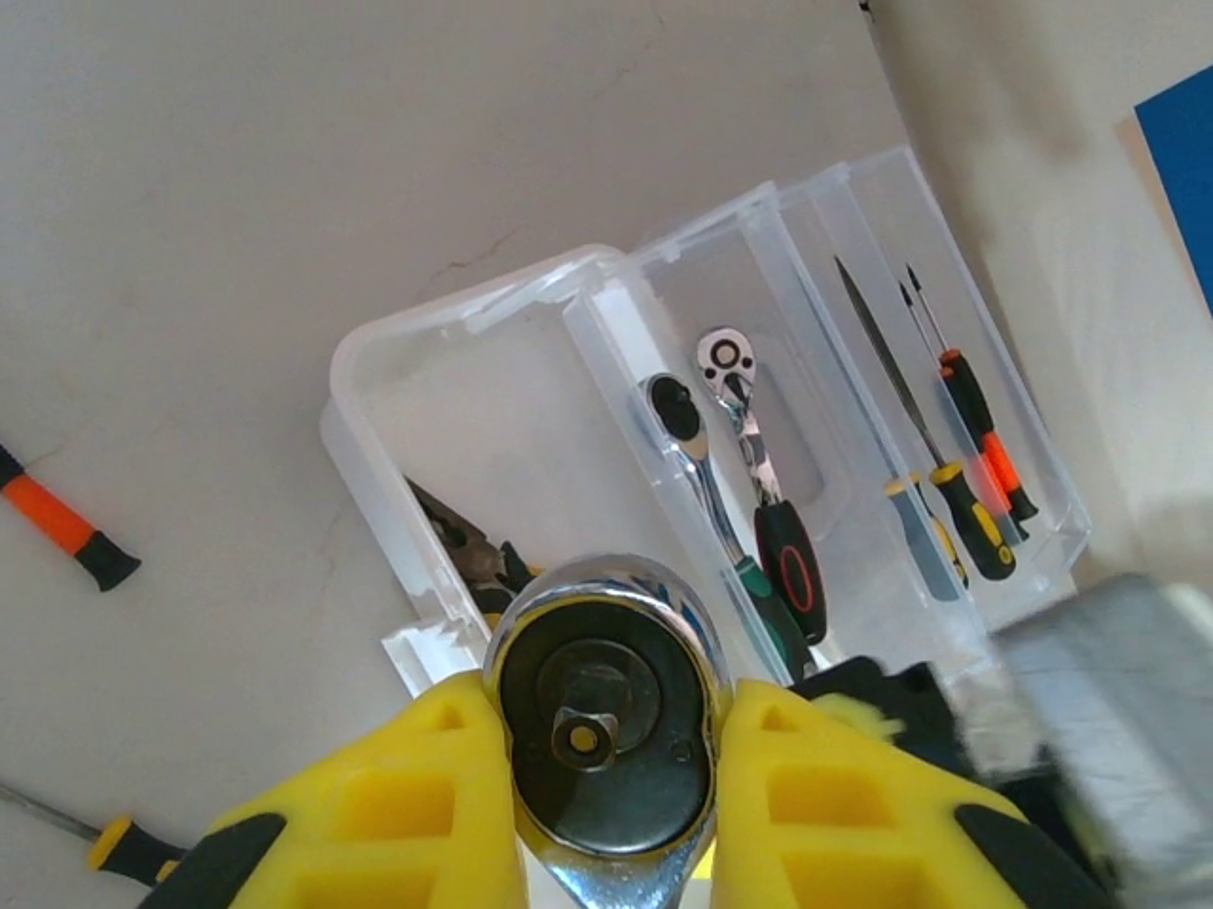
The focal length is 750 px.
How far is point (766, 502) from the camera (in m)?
0.332
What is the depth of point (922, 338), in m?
0.377
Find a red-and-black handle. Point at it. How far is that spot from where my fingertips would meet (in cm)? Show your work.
Where the fingertips would meet: pixel (619, 730), depth ≈ 9.4 cm
Red-and-black handle: pixel (785, 550), depth ≈ 32.7 cm
Ahead = object depth - fingertip depth = 32.7 - 9.4 = 23.3 cm
Right of the fingertips ≈ 7.6 cm
Down from the fingertips ≈ 0.8 cm
Distance = √(ahead² + right² + down²) = √(23.3² + 7.6² + 0.8²) = 24.5 cm
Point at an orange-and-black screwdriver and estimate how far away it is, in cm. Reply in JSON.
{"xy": [967, 392], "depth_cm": 37.6}
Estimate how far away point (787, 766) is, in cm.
7.1
